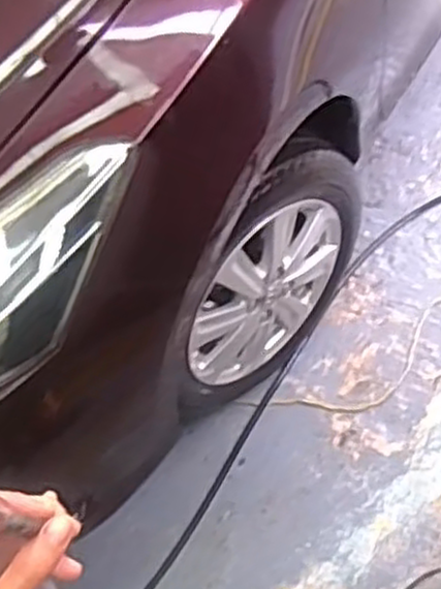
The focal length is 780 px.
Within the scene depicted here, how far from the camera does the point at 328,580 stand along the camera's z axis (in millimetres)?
1517

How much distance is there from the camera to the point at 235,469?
5.451 feet

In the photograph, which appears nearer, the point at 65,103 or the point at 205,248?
the point at 65,103

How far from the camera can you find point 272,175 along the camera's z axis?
1313 millimetres

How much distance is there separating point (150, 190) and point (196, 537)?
83.8 centimetres

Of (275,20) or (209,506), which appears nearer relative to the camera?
(275,20)

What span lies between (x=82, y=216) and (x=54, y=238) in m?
0.044

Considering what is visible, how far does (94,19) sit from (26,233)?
27.8 centimetres

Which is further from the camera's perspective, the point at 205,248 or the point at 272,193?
the point at 272,193

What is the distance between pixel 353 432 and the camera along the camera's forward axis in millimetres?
1649

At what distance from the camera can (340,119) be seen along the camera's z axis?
1471 millimetres

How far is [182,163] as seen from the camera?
107.4 cm

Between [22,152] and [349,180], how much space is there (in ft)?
2.211

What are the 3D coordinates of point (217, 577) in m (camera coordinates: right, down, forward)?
(-0.004, 0.571, 1.561)

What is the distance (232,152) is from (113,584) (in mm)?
925

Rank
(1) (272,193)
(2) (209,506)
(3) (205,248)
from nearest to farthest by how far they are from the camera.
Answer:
(3) (205,248) < (1) (272,193) < (2) (209,506)

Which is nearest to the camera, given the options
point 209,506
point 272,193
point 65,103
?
point 65,103

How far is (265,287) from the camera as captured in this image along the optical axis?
1.486 metres

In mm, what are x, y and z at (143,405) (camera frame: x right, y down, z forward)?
(-120, 180, 1274)

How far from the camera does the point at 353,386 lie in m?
1.710

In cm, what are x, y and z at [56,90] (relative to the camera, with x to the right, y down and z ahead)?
(-19.2, -24.4, 99.6)

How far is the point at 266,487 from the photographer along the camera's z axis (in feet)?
5.347

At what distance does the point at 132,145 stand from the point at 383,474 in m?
0.920
